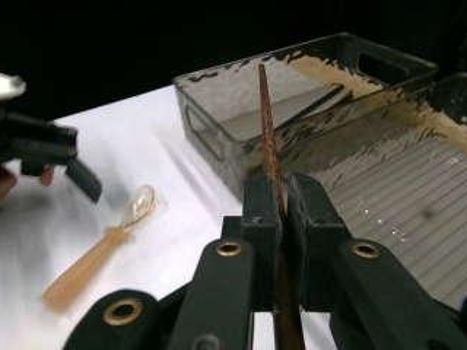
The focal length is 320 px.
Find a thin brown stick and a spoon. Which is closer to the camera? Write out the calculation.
Thin brown stick: pixel (286, 312), depth: about 7.8 cm
Spoon: pixel (64, 288), depth: about 23.6 cm
Comparison: 7.8 < 23.6
Closer to the camera: thin brown stick
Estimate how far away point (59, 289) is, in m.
0.234
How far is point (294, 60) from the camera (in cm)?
43.1
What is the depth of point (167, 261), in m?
0.265
